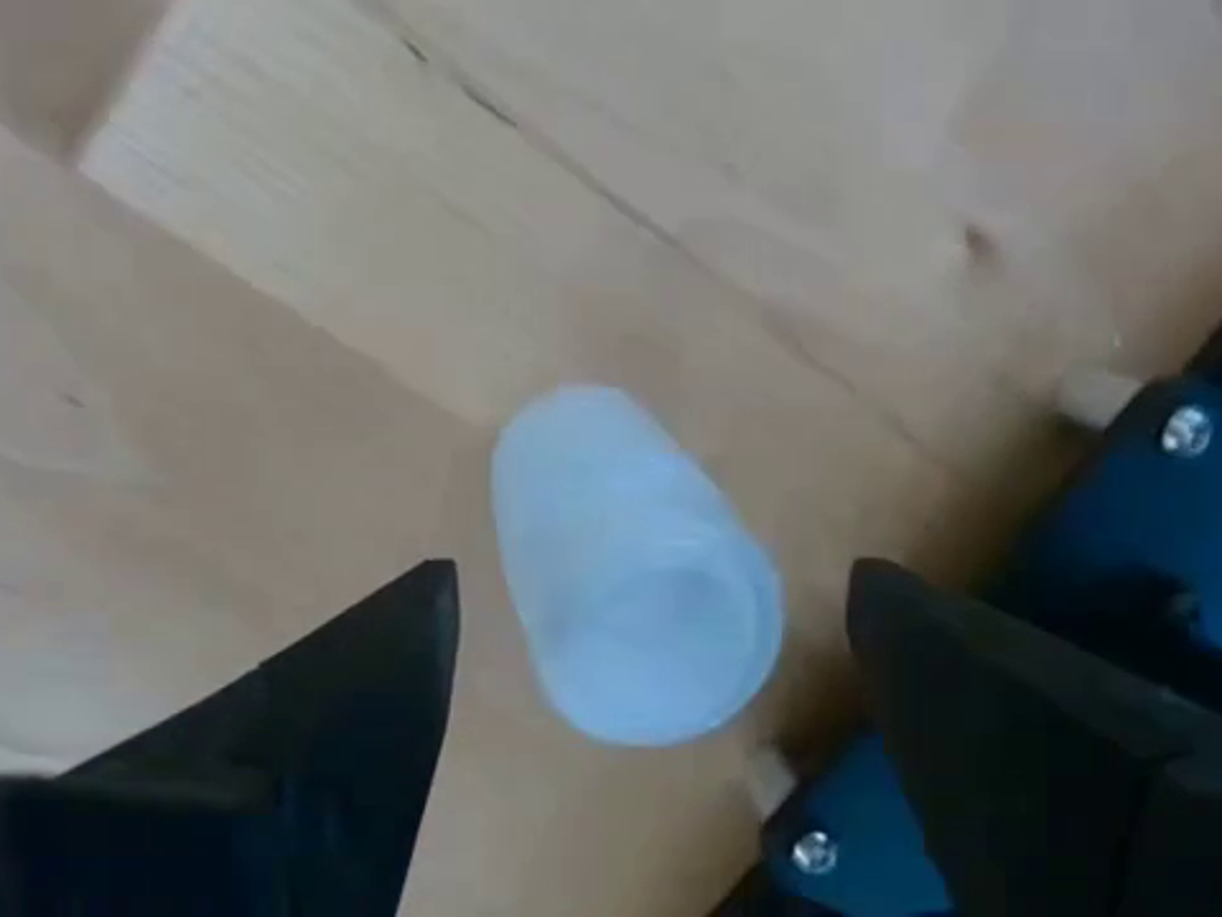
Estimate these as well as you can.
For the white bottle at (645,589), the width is 3.1 cm.
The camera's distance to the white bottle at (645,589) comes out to 9.8 cm.
